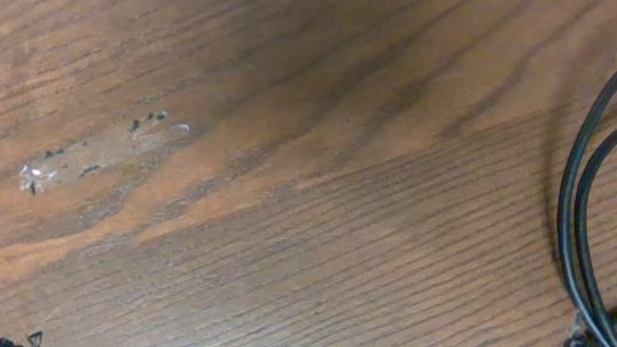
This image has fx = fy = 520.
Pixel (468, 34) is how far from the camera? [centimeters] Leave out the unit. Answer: 24
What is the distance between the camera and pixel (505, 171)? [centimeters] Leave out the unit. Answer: 23
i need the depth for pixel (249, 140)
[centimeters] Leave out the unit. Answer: 23
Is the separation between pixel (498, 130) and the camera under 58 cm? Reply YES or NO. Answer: YES.
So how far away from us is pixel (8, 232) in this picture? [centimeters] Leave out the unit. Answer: 23
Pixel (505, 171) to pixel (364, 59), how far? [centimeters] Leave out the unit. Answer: 8
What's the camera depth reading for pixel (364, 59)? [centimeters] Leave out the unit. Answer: 24
